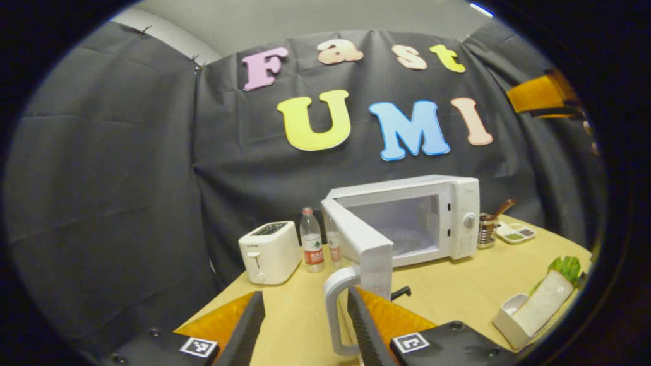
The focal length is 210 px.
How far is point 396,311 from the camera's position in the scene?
0.307 ft

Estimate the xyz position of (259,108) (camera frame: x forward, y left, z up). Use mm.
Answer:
(964, 334, 458)

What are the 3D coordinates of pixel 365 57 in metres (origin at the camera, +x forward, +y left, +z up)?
(0.942, -0.252, 0.831)

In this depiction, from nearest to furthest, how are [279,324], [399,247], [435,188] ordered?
[279,324] < [435,188] < [399,247]

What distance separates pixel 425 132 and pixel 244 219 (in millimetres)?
1031

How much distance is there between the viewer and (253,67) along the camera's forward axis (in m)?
1.013

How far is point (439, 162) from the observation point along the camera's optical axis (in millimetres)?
881

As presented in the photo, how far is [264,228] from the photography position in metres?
0.686

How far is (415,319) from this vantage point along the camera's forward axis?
0.264 ft

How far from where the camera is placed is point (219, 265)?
3.065 ft

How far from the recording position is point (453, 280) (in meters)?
0.403

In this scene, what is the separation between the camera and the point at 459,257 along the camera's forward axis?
0.485 m

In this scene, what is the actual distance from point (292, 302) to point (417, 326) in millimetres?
481

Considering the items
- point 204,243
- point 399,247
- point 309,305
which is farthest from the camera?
point 204,243

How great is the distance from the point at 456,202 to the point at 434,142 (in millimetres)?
529

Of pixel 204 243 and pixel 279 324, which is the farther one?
pixel 204 243

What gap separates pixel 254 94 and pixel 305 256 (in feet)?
3.177

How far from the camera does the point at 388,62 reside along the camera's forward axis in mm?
929

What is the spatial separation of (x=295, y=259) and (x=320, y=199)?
33.6 centimetres

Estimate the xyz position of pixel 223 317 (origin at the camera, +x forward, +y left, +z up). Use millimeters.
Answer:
(81, 57, -88)

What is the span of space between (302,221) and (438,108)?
950 millimetres

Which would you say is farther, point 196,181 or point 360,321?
point 196,181

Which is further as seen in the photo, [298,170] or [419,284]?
[298,170]
